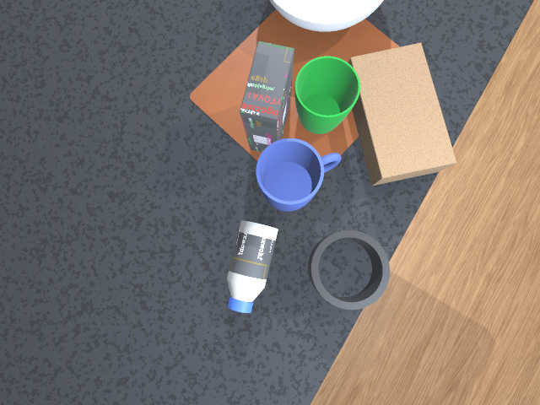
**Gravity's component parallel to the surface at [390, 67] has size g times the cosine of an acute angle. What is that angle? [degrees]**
90

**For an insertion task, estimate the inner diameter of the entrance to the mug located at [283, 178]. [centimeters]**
7

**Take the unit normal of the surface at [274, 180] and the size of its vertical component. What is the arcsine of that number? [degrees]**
90

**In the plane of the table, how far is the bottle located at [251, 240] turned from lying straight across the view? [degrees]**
77

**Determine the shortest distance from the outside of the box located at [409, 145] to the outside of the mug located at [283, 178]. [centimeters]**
4

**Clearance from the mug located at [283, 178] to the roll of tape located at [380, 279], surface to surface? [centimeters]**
5

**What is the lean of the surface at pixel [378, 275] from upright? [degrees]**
1

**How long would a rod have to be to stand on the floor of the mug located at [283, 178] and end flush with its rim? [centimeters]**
8

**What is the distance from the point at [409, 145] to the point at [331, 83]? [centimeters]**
13

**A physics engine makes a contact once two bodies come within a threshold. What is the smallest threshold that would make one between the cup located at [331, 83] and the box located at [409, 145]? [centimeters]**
1

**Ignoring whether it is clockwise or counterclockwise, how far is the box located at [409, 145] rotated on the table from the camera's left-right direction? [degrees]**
78

